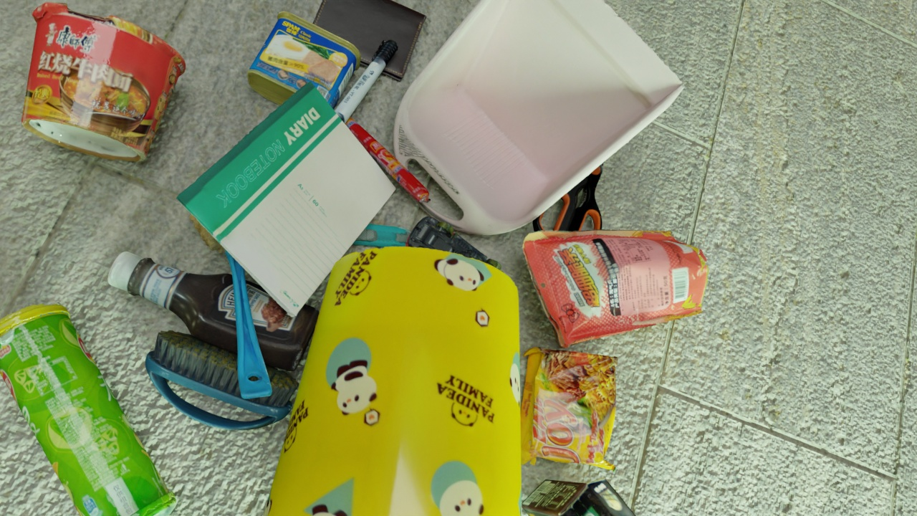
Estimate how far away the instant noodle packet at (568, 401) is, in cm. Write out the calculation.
Edges: (568, 350), (568, 462)
Physical size ≈ 12.2 cm
Apparent size = 462 - 350 = 112 px
Focal length ≈ 660 px
Depth = focal length * physical size / apparent size = 660 * 12.2 / 112 = 71.9 cm
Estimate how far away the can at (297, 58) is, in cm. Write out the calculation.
Edges: (262, 45), (345, 89)
Physical size ≈ 10.5 cm
Apparent size = sqrt((345 - 262)^2 + (89 - 45)^2) = 94 px
Depth = focal length * physical size / apparent size = 660 * 10.5 / 94 = 73.7 cm
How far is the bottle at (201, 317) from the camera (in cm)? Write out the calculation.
Edges: (111, 266), (309, 344)
Physical size ≈ 20.8 cm
Apparent size = sqrt((309 - 111)^2 + (344 - 266)^2) = 213 px
Depth = focal length * physical size / apparent size = 660 * 20.8 / 213 = 64.5 cm
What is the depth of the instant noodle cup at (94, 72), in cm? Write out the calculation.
Edges: (35, 34), (185, 70)
Physical size ≈ 15.1 cm
Apparent size = sqrt((185 - 35)^2 + (70 - 34)^2) = 154 px
Depth = focal length * physical size / apparent size = 660 * 15.1 / 154 = 64.7 cm
